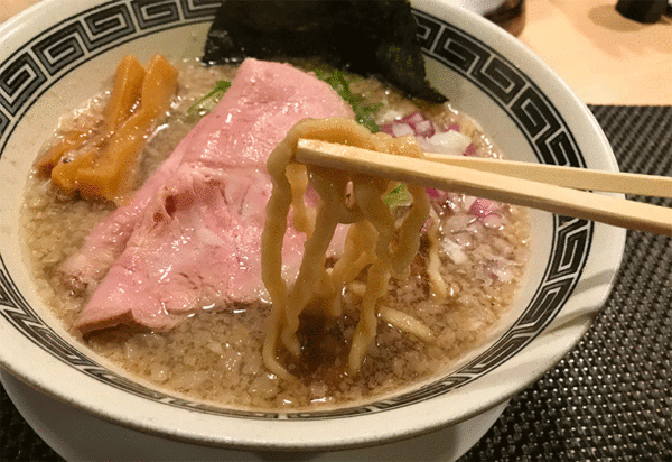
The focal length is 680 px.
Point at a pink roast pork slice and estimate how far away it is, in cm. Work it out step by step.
Location: (201, 210)
Edge pixels: (86, 331), (310, 75)
Apparent span = sqrt((310 - 86)^2 + (331 - 75)^2) = 340 px
True span ≈ 11.0 cm
Distance from the camera = focal length * true span / apparent span = 680 * 11.0 / 340 = 22.0 cm
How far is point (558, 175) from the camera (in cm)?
17.8
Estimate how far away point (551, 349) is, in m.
0.168
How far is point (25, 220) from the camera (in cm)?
22.6
